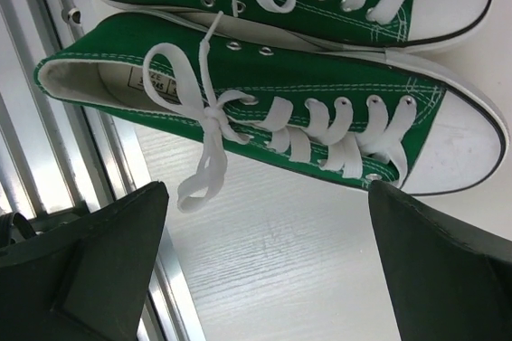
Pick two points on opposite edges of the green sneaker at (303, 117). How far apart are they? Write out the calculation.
Real size ≈ 22.9 cm
Endpoints: (93, 107), (505, 127)
Size in pixels = sqrt((505 - 93)^2 + (127 - 107)^2) = 412 px
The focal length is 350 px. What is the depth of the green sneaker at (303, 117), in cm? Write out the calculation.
Depth = focal length * real size / size in pixels = 350 * 22.9 / 412 = 19.5 cm
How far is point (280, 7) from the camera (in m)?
0.171
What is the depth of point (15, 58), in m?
0.238
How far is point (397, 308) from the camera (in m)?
0.118
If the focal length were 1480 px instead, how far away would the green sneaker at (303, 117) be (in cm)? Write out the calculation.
Depth = focal length * real size / size in pixels = 1480 * 22.9 / 412 = 82.3 cm
